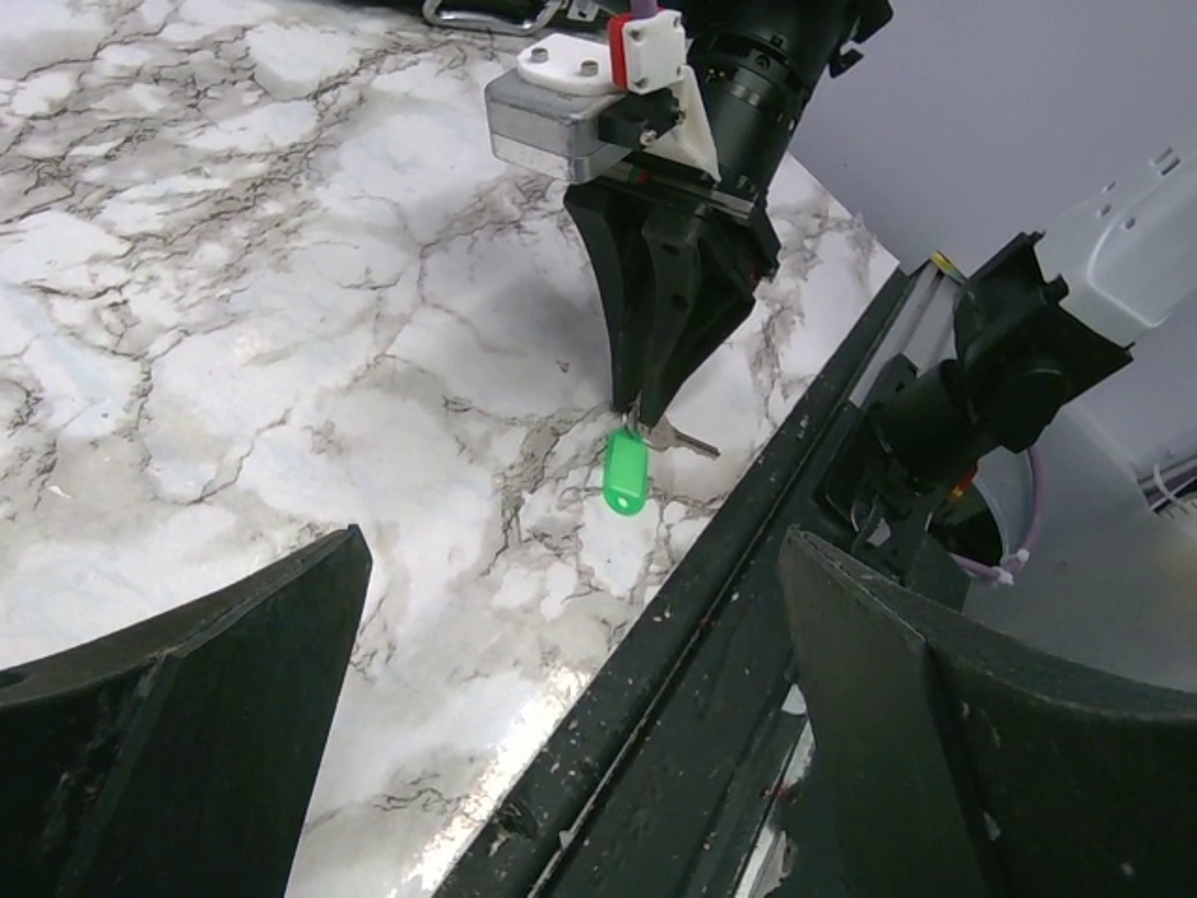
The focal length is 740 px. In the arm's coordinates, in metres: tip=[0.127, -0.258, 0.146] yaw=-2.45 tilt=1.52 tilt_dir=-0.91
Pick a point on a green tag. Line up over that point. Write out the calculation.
Green tag: pixel (625, 476)
Spot straight below the gripper: (387, 723)
Error right in the picture ≈ 0.092 m
Error up in the picture ≈ 0.129 m
Picture right, in the arm's axes = (cos(yaw), sin(yaw)) = (cos(-2.45), sin(-2.45)) = (-0.770, -0.638)
Picture up, in the arm's axes = (-sin(yaw), cos(yaw)) = (0.638, -0.770)
Move = error right · picture right + error up · picture up = 0.092 · (-0.770, -0.638) + 0.129 · (0.638, -0.770) = (0.011, -0.158) m
Target = tip + move = (0.127, -0.258) + (0.011, -0.158) = (0.138, -0.416) m
Length of the move = √(0.011² + (-0.158)²) = 0.158 m
Lined up to begin with (within 0.02 m)? 0.158 ≥ 0.02, so no
